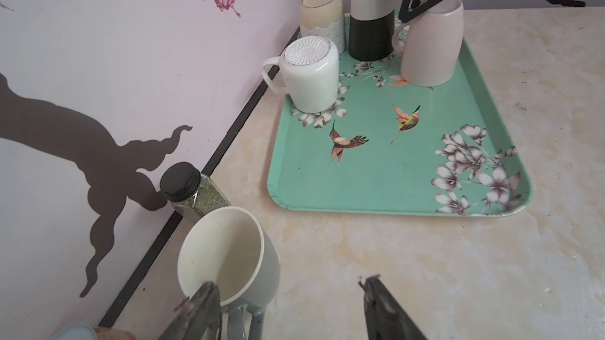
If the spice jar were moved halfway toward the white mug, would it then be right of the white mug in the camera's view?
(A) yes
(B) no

B

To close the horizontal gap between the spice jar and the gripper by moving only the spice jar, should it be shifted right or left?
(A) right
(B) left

A

